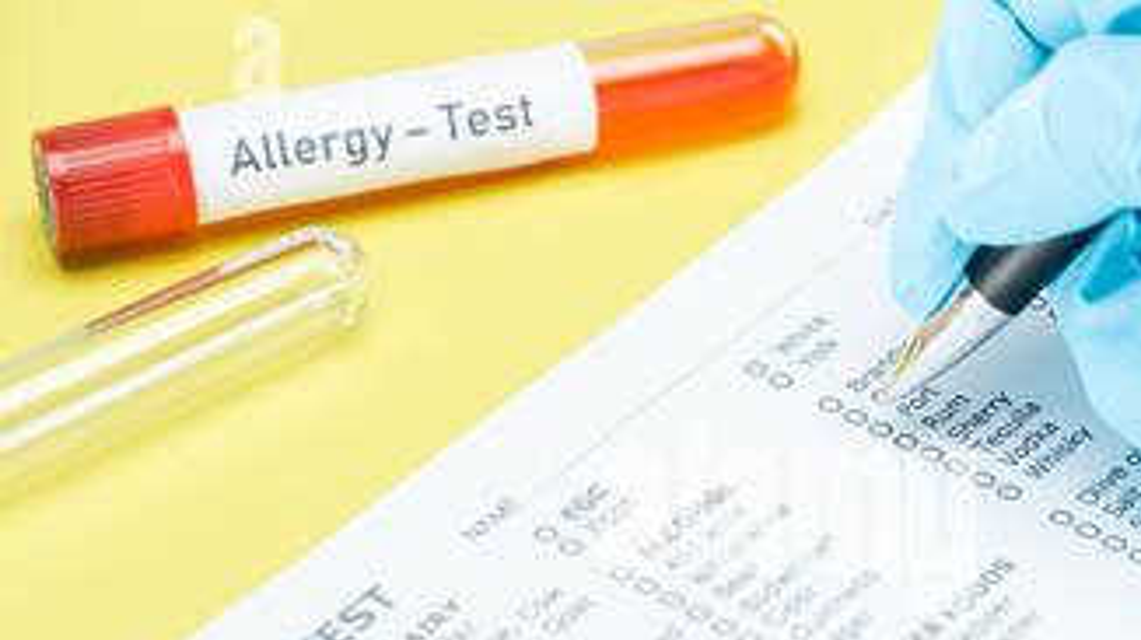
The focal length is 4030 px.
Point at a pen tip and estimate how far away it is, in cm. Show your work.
Pixel: (943, 344)
Opposite edges: (876, 400), (988, 306)
Span in pixels = sqrt((988 - 876)^2 + (400 - 306)^2) = 146 px
Physical span ≈ 1.8 cm
Distance = focal length * physical span / span in pixels = 4030 * 1.8 / 146 = 49.7 cm
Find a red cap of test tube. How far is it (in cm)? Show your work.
Pixel: (113, 180)
Opposite edges: (40, 197), (190, 166)
Span in pixels = sqrt((190 - 40)^2 + (197 - 166)^2) = 153 px
Physical span ≈ 2.0 cm
Distance = focal length * physical span / span in pixels = 4030 * 2.0 / 153 = 52.7 cm
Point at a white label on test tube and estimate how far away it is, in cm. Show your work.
Pixel: (390, 131)
Opposite edges: (194, 166), (593, 96)
Span in pixels = sqrt((593 - 194)^2 + (166 - 96)^2) = 405 px
Physical span ≈ 5.2 cm
Distance = focal length * physical span / span in pixels = 4030 * 5.2 / 405 = 51.7 cm
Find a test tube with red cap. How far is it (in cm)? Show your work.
Pixel: (404, 127)
Opposite edges: (40, 197), (796, 57)
Span in pixels = sqrt((796 - 40)^2 + (197 - 57)^2) = 769 px
Physical span ≈ 10.0 cm
Distance = focal length * physical span / span in pixels = 4030 * 10.0 / 769 = 52.4 cm
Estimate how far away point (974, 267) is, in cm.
48.7
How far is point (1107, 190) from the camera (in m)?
0.469
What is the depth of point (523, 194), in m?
0.531
